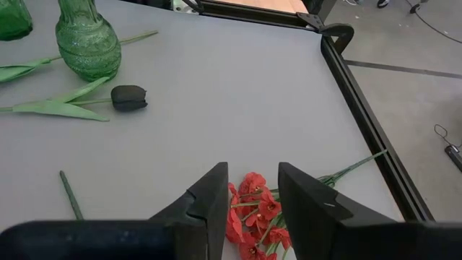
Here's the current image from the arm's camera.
Give the straight-line distance between the frilly red flower located at (x=254, y=217) and the tool tip.
Answer: approximately 16.9 cm
